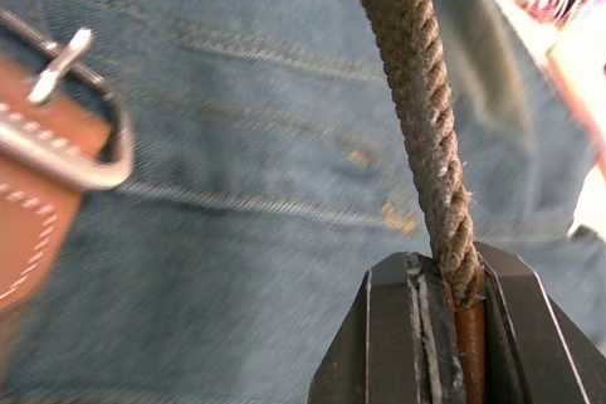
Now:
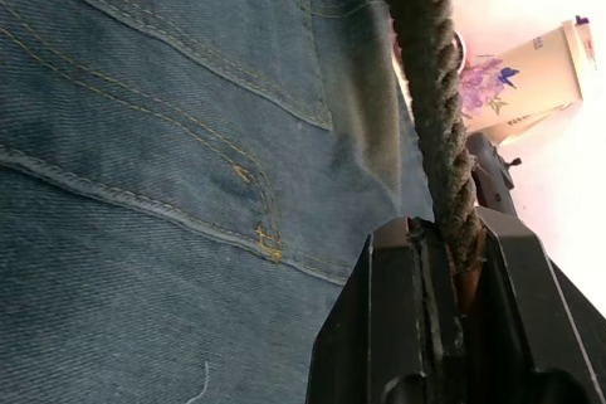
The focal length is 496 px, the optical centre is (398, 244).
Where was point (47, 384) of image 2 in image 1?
[221, 366]
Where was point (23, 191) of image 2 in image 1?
[175, 216]
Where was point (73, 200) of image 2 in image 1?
[214, 214]
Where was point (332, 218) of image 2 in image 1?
hidden
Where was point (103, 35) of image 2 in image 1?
[213, 71]
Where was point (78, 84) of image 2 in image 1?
[200, 118]
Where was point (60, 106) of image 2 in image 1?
[190, 140]
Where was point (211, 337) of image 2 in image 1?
hidden
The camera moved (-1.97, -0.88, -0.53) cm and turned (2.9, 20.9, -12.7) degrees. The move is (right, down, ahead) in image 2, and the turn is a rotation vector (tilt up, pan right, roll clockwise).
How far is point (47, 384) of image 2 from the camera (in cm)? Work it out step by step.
Same point in image 1: (221, 366)
Lens distortion: small
Without the rotation = (221, 366) rotated by (-2.9, -20.9, 12.7) degrees = (-65, 351)
Parallax in x = -65 - 47 = -112 px
Pixels from centre = -65 - 398 = -463 px
Depth = (focal length * move right - pixels from centre * move ahead) / parallax = (496 * (-1.97) - (-463) * (-0.53)) / (-112) = (-977.12 - 245.39) / (-112) = -1222.51 / (-112) = 10.9 cm
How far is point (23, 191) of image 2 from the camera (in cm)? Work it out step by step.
Same point in image 1: (175, 216)
Lens distortion: small
Without the rotation = (175, 216) rotated by (-2.9, -20.9, 12.7) degrees = (-82, 151)
Parallax in x = -82 - 23 = -105 px
Pixels from centre = -82 - 398 = -480 px
Depth = (focal length * move right - pixels from centre * move ahead) / parallax = (496 * (-1.97) - (-480) * (-0.53)) / (-105) = (-977.12 - 254.4) / (-105) = -1231.52 / (-105) = 11.7 cm
